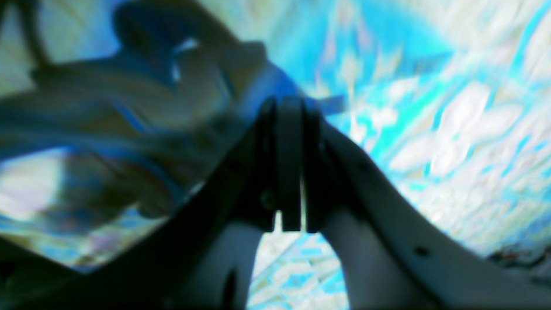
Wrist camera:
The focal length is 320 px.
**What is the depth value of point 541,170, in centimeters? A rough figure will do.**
28 cm

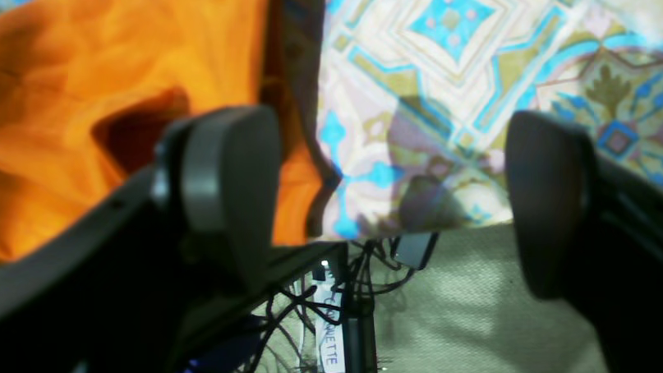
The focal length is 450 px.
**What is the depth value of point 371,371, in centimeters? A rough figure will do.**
99 cm

